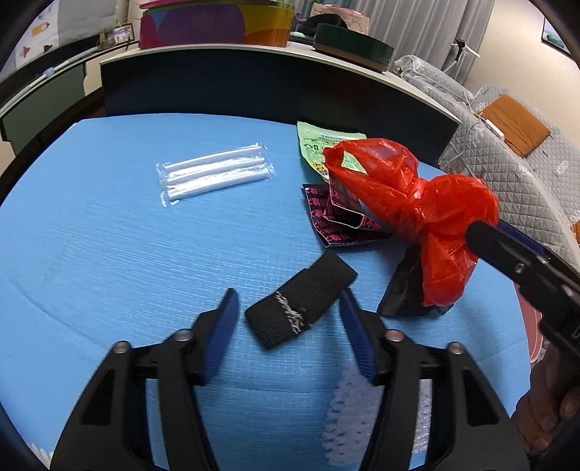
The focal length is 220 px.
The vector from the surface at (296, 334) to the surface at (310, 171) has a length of 15.8 centimetres.
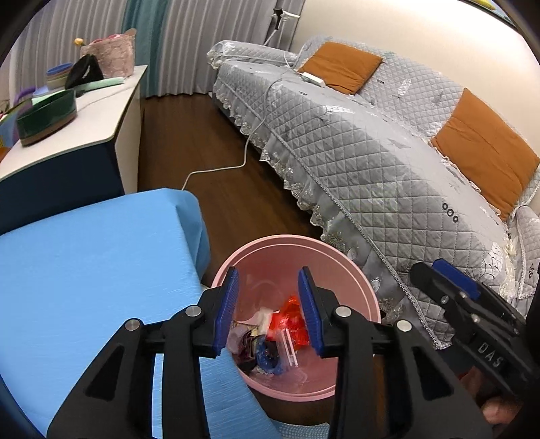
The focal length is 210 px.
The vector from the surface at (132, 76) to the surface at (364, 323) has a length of 89.3 centimetres.
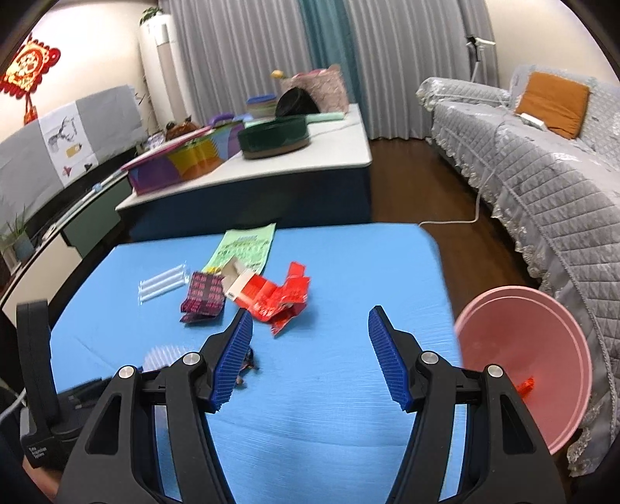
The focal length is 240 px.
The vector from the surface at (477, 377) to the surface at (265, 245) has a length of 32.2 centimetres.
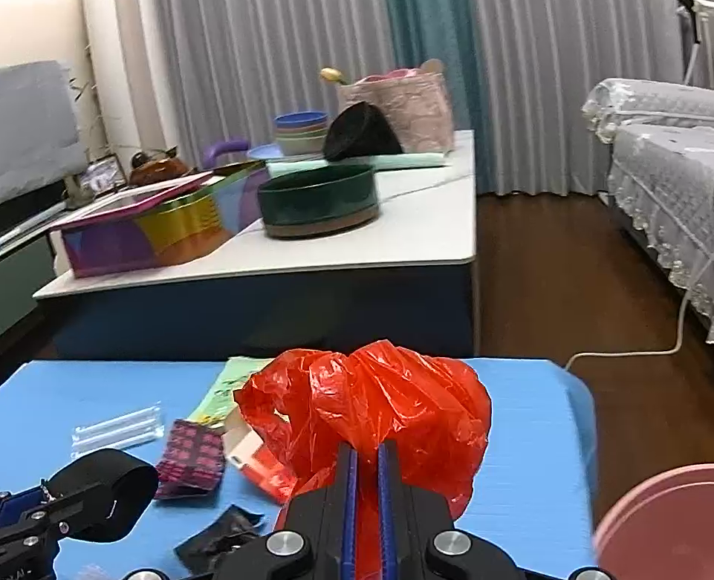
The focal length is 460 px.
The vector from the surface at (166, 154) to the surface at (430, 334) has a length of 46.1 centimetres.
